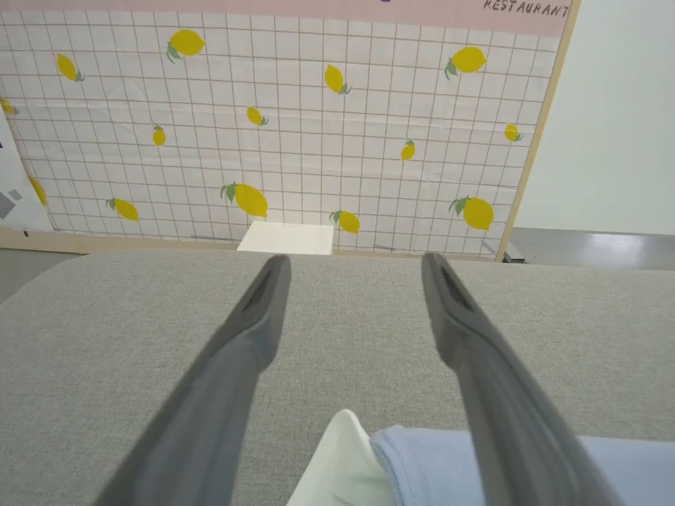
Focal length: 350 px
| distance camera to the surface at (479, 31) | 68.5 cm |
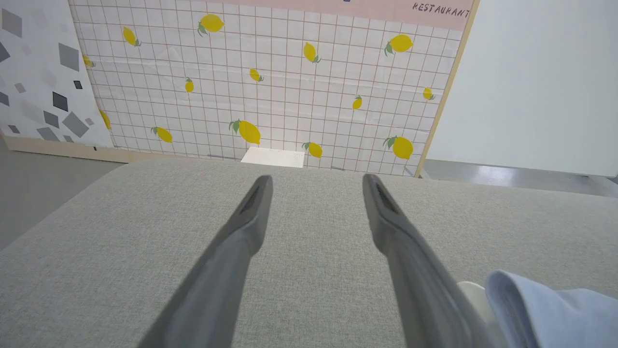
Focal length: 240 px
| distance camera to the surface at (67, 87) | 85.9 cm |
